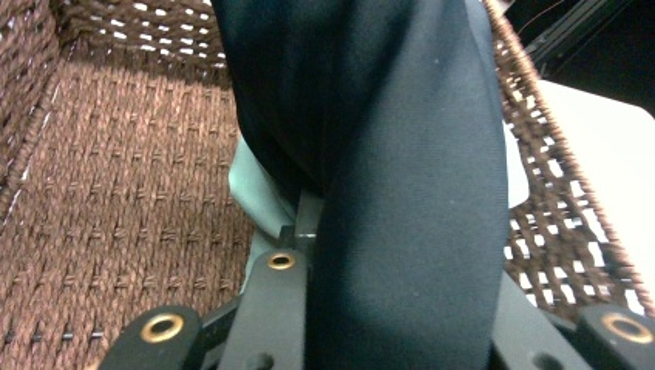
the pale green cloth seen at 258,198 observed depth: 13.6 cm
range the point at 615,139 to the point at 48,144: 62.7 cm
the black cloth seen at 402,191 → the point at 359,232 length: 1.1 cm
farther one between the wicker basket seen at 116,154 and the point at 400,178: The wicker basket seen at 116,154
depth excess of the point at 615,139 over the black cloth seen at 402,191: 40.7 cm
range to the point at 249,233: 20.2 cm
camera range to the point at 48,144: 18.6 cm
